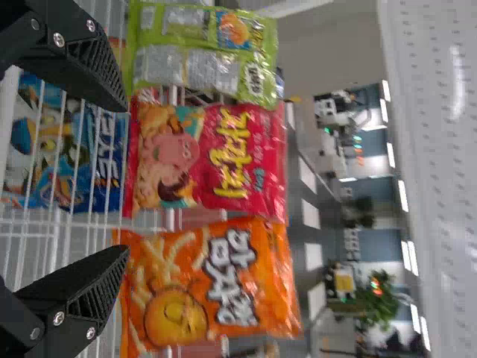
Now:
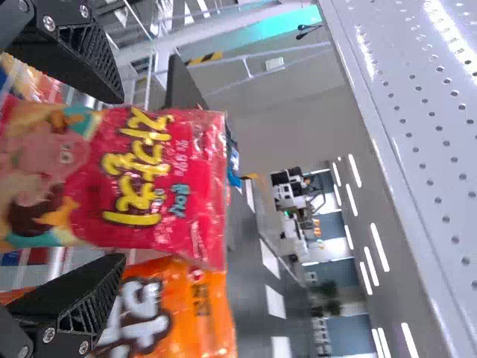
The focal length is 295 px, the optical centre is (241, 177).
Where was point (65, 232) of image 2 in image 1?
[192, 200]
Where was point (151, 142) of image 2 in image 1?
[238, 139]
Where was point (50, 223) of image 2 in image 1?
[182, 195]
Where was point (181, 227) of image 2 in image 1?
[260, 197]
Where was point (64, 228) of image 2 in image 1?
[191, 198]
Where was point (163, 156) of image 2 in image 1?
[246, 149]
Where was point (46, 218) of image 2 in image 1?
[180, 192]
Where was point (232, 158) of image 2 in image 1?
[277, 87]
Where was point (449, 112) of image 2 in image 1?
[461, 122]
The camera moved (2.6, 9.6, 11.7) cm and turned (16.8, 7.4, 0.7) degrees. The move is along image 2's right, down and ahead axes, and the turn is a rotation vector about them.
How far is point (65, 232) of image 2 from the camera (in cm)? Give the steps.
Match in image 1: (192, 200)
Lens distortion: small
With the camera's turn undone = (192, 200) rotated by (-16.8, -7.4, -0.7) degrees = (147, 295)
Shift in x = 147 - 65 = 82 px
Pixels from centre = 147 - 241 = -94 px
Depth = (focal length * move right - pixels from centre * move ahead) / shift = (295 * 2.6 - (-94) * 11.7) / 82 = (767 - (-1099.8)) / 82 = 1866.8 / 82 = 22.8 cm
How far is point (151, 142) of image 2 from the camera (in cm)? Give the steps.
Match in image 1: (238, 139)
Lens distortion: small
With the camera's turn undone = (238, 139) rotated by (-16.8, -7.4, -0.7) degrees = (199, 227)
Shift in y = 227 - 142 = 85 px
Pixels from centre = 227 - 177 = 50 px
Depth = (focal length * move down - pixels from centre * move ahead) / shift = (295 * 9.6 - 50 * 11.7) / 85 = (2832 - 585) / 85 = 2247 / 85 = 26.4 cm
